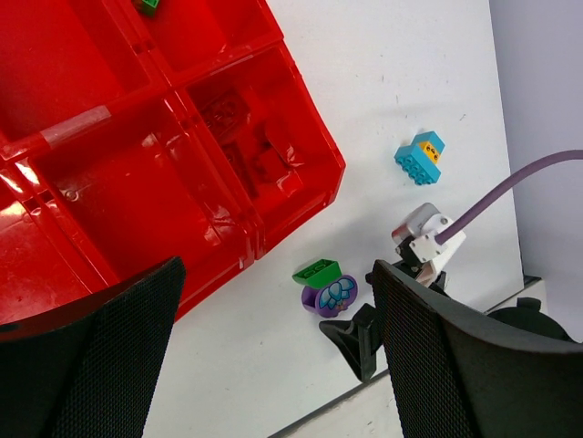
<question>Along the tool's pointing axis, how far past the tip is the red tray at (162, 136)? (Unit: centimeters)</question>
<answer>Estimated 18.6 centimeters.</answer>
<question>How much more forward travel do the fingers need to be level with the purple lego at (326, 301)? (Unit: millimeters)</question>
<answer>113 millimeters in the pointing direction.</answer>
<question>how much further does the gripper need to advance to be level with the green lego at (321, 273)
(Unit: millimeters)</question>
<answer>About 135 millimeters.</answer>
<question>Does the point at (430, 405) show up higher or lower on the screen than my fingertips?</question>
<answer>In the image, the point at (430, 405) appears lower than the fingertips.</answer>
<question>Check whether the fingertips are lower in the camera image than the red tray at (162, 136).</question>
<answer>Yes.</answer>
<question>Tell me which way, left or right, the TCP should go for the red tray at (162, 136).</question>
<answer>That's left.</answer>
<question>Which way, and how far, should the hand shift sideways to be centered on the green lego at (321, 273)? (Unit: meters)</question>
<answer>0.040 meters to the right, roughly.</answer>
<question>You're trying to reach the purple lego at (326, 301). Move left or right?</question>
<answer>Right, that's it.</answer>
